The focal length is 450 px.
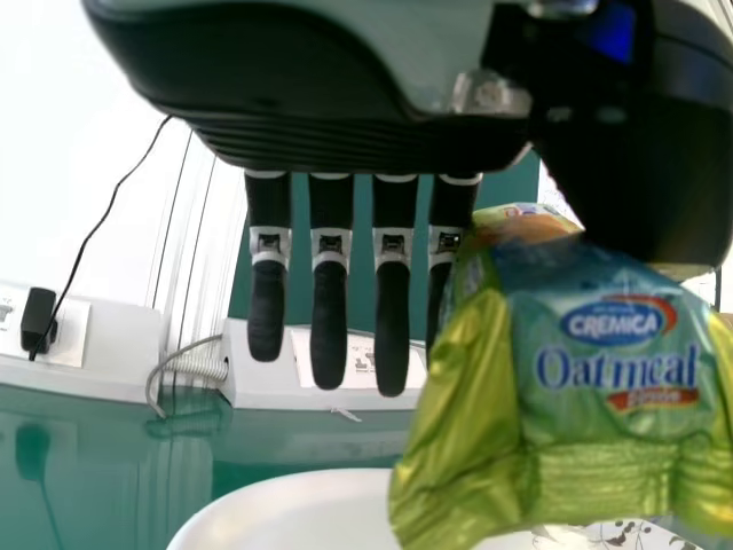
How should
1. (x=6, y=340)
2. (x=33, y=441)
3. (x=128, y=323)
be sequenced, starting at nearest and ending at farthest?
(x=33, y=441) < (x=6, y=340) < (x=128, y=323)

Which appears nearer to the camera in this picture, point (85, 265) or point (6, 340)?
point (6, 340)

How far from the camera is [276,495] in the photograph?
0.783ft

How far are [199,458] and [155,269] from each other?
259mm

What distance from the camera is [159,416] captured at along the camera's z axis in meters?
0.371

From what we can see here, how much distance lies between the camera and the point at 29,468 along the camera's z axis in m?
0.224

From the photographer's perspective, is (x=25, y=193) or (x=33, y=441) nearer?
(x=33, y=441)

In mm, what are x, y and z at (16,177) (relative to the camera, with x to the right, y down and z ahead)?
(-399, -98, 398)

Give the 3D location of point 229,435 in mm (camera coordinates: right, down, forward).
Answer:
(-132, 154, 374)

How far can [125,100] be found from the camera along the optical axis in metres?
0.476

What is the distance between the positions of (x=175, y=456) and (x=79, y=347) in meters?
0.165

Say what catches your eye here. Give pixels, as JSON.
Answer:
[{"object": "packet", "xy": [607, 390]}]

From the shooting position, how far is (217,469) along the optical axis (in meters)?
0.304

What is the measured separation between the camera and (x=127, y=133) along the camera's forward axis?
476mm

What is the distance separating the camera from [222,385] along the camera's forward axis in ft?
1.584

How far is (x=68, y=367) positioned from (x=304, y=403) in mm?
257

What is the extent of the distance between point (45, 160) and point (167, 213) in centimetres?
16.1

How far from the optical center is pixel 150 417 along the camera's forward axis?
0.364m
